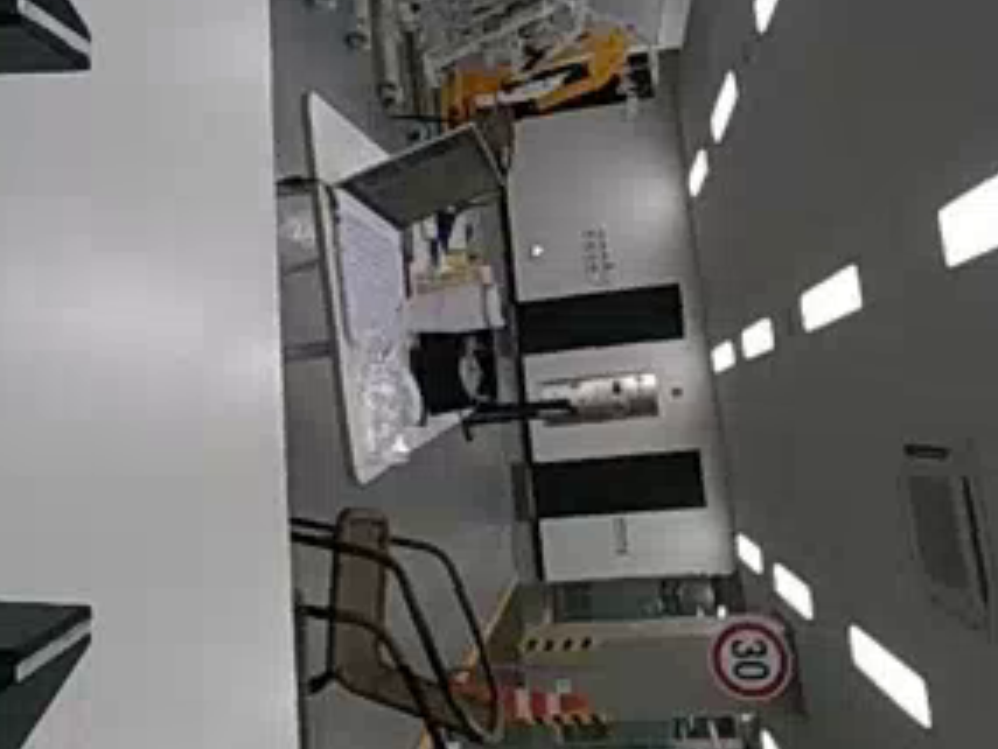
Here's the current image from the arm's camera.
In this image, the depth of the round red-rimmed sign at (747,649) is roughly 4351 mm.
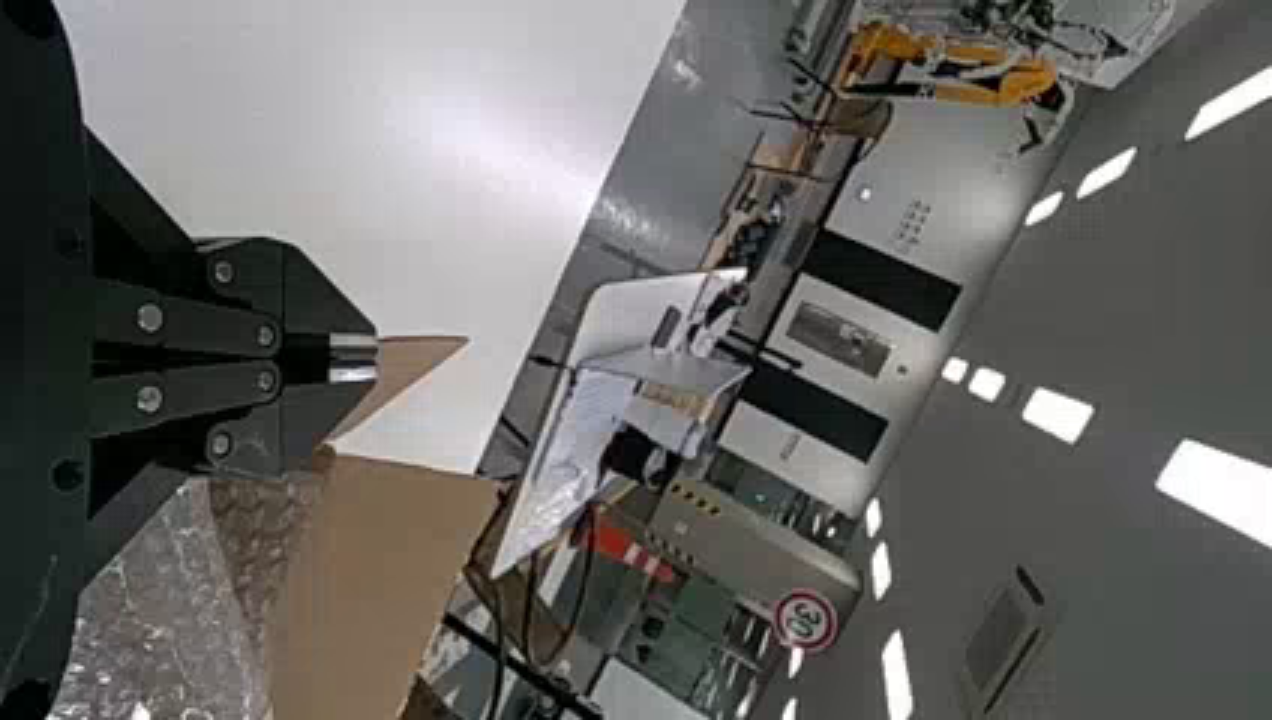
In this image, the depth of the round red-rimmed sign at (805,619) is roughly 4689 mm.
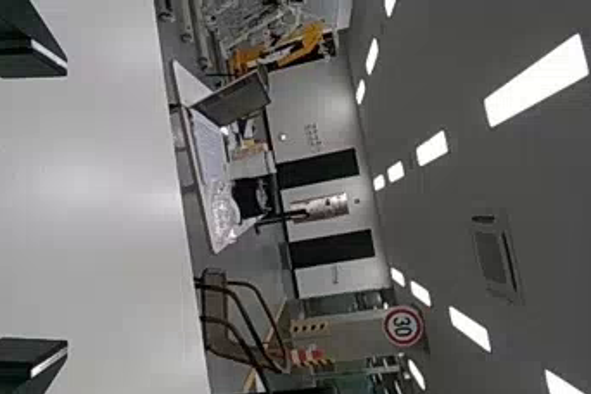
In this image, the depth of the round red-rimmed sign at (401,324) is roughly 4453 mm.
